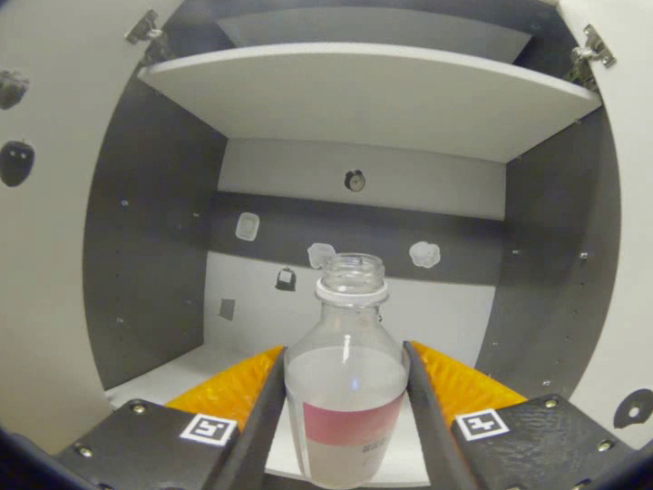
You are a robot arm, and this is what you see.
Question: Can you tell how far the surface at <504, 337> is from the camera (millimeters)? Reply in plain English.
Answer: The surface at <504, 337> has a depth from the camera of 346 mm.

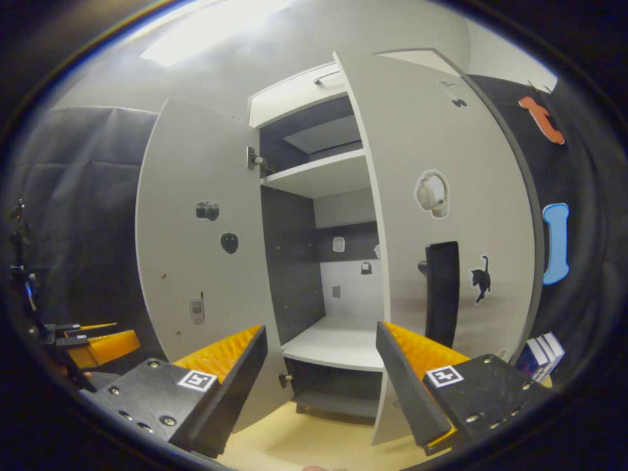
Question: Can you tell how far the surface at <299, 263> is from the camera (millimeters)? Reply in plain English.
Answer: The surface at <299, 263> has a depth from the camera of 566 mm.

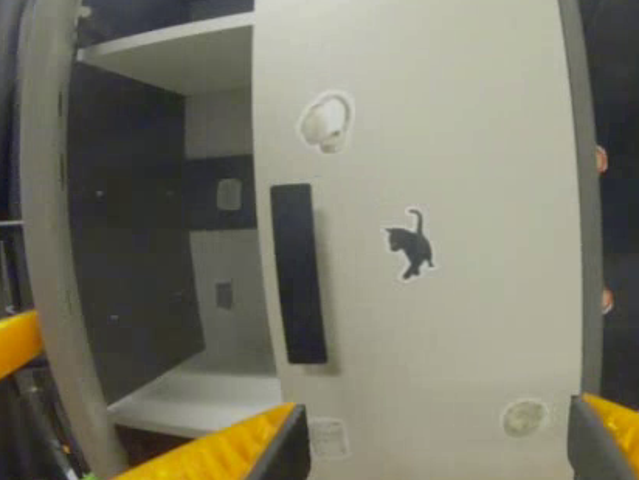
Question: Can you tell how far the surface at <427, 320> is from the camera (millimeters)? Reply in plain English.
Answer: The surface at <427, 320> has a depth from the camera of 353 mm.

